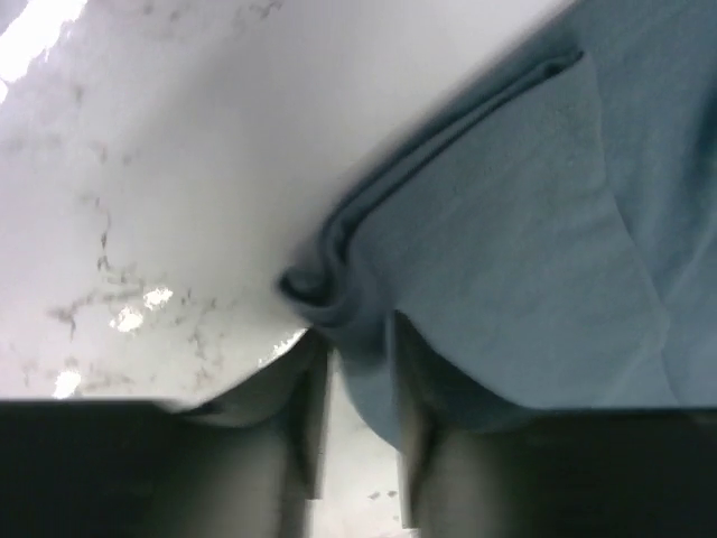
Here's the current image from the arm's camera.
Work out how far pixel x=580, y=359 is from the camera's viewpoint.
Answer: Looks like 20.7 cm.
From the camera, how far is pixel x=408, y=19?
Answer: Its depth is about 11.0 cm.
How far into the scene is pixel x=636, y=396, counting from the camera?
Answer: That's 24.5 cm.
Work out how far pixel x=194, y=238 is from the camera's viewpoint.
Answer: I'd estimate 11.9 cm.
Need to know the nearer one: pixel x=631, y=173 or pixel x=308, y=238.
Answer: Closer: pixel x=308, y=238
